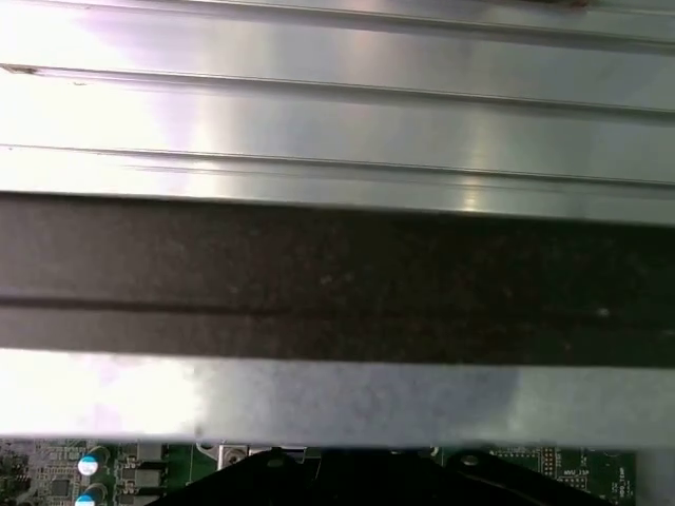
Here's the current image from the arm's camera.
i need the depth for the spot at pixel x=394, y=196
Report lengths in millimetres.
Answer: The distance from the camera to the spot at pixel x=394, y=196 is 218mm.
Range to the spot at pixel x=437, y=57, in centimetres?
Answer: The spot at pixel x=437, y=57 appears at a camera distance of 21.4cm.
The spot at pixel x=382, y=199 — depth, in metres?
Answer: The distance from the camera to the spot at pixel x=382, y=199 is 0.218m.
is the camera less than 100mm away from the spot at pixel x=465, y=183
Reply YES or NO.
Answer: NO
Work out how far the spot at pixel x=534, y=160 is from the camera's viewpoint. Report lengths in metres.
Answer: Along the camera's viewing axis, the spot at pixel x=534, y=160 is 0.214m out.
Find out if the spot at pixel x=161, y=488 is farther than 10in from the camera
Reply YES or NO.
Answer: NO
